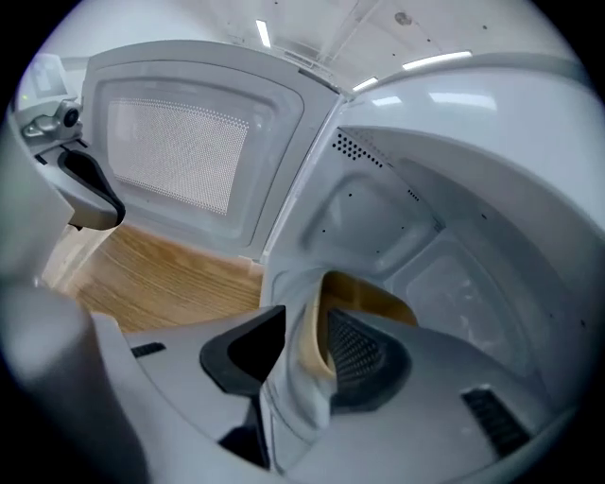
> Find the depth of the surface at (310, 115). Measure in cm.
Around 10.1 cm.
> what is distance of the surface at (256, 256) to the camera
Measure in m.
Somewhere near 0.212 m.
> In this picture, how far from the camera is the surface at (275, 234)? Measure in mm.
183 mm or so.
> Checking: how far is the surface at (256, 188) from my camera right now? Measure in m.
Estimated at 0.148 m.
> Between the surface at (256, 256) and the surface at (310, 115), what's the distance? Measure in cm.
Looks like 19.3 cm.
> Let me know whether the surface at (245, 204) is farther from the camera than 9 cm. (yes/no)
Yes.
